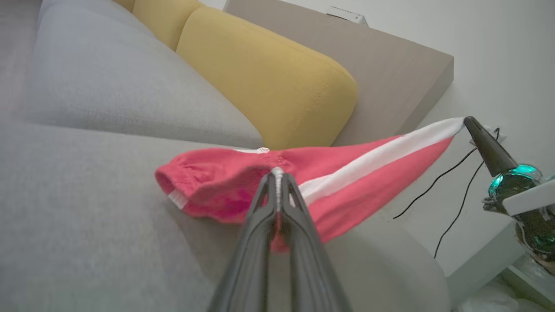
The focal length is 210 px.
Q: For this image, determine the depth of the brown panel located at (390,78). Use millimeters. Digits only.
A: 823
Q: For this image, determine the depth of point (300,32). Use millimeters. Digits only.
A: 1104
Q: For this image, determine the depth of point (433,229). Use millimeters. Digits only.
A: 924
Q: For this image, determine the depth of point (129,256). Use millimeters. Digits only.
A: 151
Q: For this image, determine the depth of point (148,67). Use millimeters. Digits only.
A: 614
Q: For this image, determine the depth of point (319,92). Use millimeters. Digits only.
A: 697
